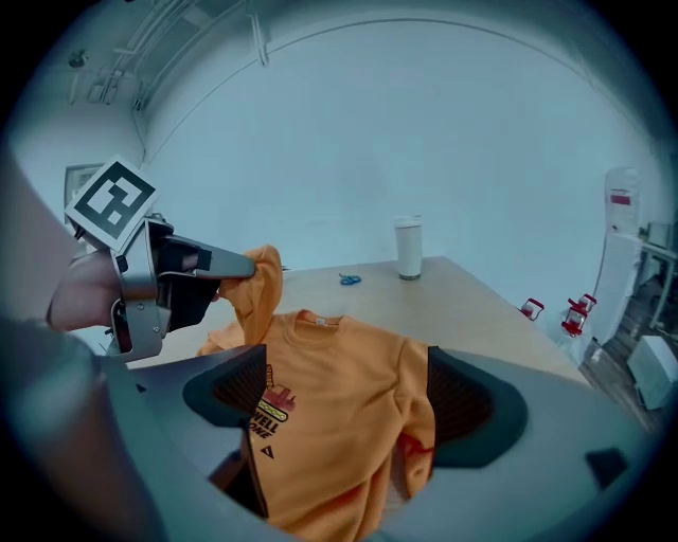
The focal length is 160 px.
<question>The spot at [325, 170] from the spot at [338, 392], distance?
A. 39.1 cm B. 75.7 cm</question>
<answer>B</answer>
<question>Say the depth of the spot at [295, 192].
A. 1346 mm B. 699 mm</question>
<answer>B</answer>
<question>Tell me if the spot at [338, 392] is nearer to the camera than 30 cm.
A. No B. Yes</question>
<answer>B</answer>
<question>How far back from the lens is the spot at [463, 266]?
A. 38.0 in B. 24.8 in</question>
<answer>B</answer>
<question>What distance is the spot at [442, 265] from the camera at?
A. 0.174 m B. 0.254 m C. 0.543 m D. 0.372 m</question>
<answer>C</answer>
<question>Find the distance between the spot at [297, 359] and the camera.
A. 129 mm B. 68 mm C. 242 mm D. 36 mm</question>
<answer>C</answer>
